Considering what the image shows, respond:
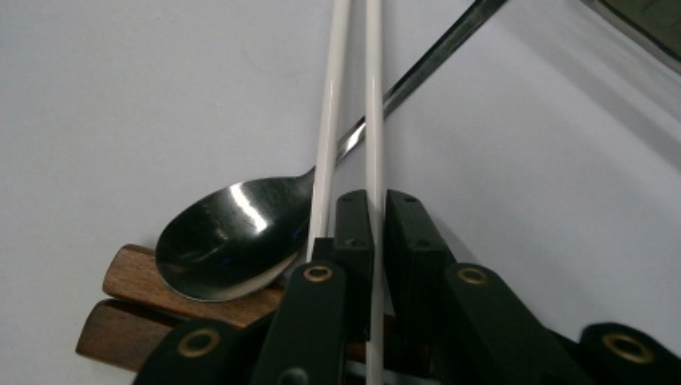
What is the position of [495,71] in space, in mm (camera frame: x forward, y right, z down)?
(128, 57, -45)

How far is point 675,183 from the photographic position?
0.110 m

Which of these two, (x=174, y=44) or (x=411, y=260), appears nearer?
(x=411, y=260)

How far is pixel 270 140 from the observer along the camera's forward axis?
12.5 centimetres

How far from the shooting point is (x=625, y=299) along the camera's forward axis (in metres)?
0.099

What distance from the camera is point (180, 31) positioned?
0.482ft

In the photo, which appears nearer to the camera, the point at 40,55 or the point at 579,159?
the point at 579,159

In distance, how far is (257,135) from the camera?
126 millimetres

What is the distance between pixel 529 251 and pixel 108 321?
0.404ft

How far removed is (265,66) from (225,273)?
0.275 ft

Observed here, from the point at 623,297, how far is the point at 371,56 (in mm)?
107

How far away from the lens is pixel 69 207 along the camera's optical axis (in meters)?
0.122

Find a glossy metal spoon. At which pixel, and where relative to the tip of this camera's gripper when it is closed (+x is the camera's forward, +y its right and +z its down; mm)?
(219, 236), offset (-17, -42, 6)

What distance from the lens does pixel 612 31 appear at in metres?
0.131

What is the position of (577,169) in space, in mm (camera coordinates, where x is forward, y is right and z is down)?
(113, 77, -8)

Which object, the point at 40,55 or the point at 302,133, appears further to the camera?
the point at 40,55

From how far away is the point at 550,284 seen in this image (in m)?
0.101

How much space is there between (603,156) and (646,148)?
0.015 metres
